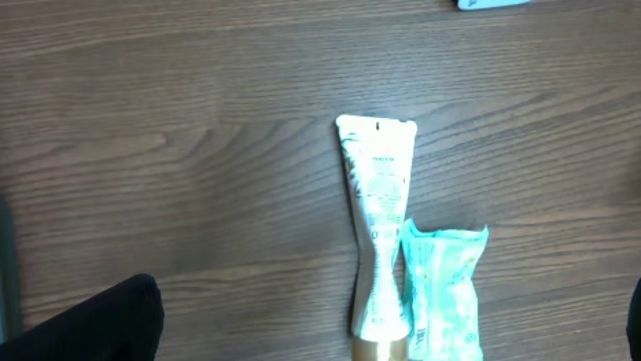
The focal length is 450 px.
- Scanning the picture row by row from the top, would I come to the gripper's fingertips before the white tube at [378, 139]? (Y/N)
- N.
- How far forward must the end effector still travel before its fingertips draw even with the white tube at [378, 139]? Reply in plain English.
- Along the gripper's pointing direction, the white tube at [378, 139] lies ahead of the fingertips by 28.1 centimetres.
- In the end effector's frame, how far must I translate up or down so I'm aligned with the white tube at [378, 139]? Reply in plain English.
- In the gripper's own frame, the vertical correction needed to align with the white tube at [378, 139] is 9.7 centimetres down.
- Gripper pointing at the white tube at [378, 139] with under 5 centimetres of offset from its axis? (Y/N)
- N
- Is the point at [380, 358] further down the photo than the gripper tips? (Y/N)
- Y.
